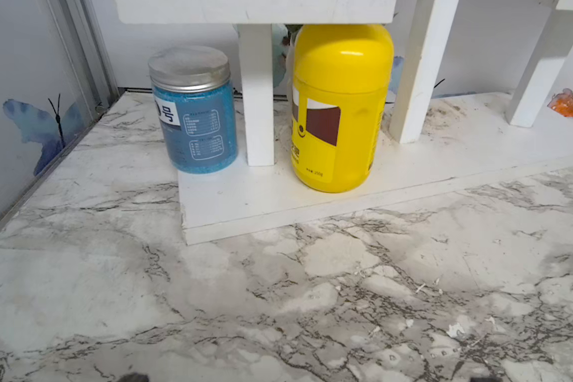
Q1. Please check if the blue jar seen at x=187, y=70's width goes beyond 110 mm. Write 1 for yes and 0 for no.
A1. 0

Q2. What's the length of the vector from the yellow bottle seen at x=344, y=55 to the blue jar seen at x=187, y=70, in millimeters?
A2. Looks like 118 mm.

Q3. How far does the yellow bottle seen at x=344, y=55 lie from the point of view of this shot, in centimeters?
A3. The yellow bottle seen at x=344, y=55 sits about 22 cm away.

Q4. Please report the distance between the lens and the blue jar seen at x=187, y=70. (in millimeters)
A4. Roughly 250 mm.

